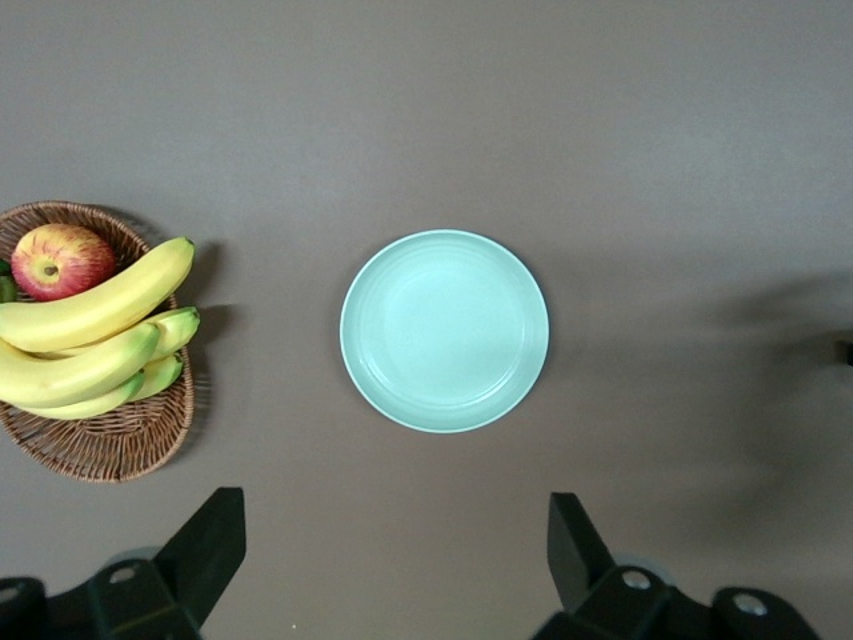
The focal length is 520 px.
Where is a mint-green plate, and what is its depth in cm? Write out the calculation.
Pixel: (443, 332)
Edges: (340, 332), (549, 332)
Size in pixels = 549 - 340 = 209 px
True size ~ 20.1 cm
Depth = focal length * true size / size in pixels = 520 * 20.1 / 209 = 50.0 cm
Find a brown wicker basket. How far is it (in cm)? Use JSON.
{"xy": [95, 446], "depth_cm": 53.6}
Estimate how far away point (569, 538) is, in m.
0.12
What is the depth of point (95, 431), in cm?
53.8
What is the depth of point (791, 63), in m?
0.46
